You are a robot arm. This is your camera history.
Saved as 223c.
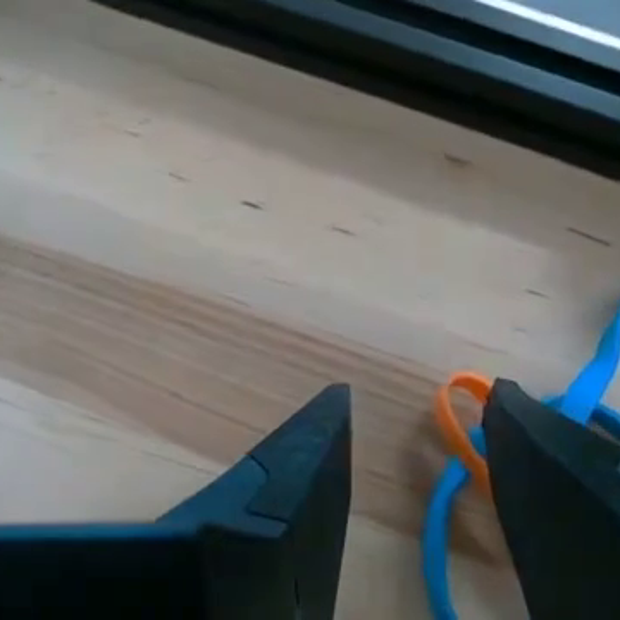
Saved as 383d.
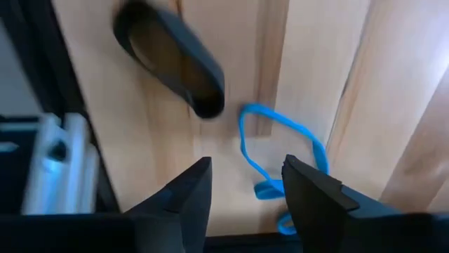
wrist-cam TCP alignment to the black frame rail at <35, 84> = 99 millimeters left, 38 millimeters up
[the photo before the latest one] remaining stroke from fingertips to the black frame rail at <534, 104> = 43 millimeters
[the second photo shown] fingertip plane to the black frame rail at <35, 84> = 7 millimeters
